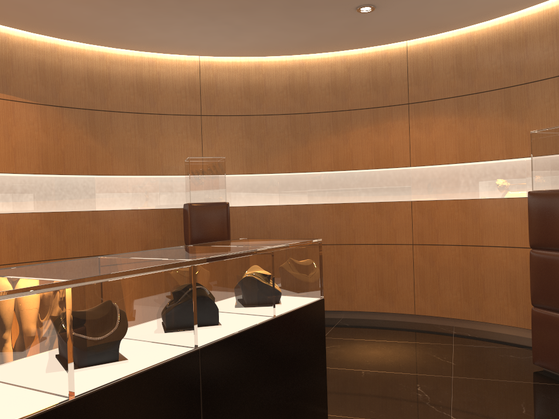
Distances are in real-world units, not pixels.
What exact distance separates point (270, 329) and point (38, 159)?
13.0 ft

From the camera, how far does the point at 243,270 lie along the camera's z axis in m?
2.49

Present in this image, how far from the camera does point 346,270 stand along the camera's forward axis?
6465mm

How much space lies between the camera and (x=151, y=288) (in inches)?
76.8

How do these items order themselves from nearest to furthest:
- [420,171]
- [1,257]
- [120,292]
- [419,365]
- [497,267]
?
1. [120,292]
2. [419,365]
3. [1,257]
4. [497,267]
5. [420,171]

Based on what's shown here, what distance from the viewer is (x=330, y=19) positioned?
5.23 meters

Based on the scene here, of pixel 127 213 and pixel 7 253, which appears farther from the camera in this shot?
pixel 127 213

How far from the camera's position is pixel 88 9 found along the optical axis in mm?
4791

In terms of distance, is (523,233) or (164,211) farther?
(164,211)

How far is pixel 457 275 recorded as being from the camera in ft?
19.1

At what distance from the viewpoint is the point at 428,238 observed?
6.03m

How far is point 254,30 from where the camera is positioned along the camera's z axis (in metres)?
5.49

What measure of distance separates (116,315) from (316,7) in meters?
3.97

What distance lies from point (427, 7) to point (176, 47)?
2811 mm

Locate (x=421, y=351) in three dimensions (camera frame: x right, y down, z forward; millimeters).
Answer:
(1365, 1363, 4984)

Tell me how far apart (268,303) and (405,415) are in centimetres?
152

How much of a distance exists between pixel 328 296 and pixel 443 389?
105 inches

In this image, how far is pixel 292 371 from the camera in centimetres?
288

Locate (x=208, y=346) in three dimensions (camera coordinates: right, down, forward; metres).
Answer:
(-0.30, 0.59, 2.23)

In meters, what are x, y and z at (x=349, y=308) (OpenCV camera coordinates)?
(0.87, 1.23, 6.46)

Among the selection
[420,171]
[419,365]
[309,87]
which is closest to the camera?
[419,365]

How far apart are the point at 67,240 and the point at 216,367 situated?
4022 millimetres

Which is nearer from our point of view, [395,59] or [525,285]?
[525,285]
